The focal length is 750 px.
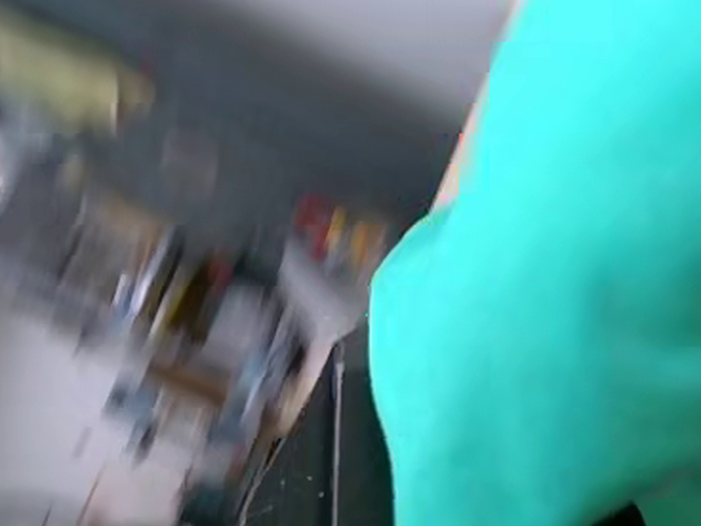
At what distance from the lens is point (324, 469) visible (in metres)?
0.063

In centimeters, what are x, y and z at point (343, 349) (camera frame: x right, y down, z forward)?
(-0.1, 0.8, 7.2)

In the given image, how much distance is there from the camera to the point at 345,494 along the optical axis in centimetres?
6.2

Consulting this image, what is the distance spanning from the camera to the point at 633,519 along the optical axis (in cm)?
6.3

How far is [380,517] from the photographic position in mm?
62

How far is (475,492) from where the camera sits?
0.190 feet

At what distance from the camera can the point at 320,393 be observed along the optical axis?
6.8 centimetres

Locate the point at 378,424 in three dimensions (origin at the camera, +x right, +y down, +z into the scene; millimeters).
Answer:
(3, 15, 68)

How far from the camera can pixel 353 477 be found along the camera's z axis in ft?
0.207

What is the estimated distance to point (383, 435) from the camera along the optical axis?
0.066m

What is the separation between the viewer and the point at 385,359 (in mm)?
67

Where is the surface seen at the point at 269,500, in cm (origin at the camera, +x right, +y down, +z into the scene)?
(-0.7, 2.0, 6.3)
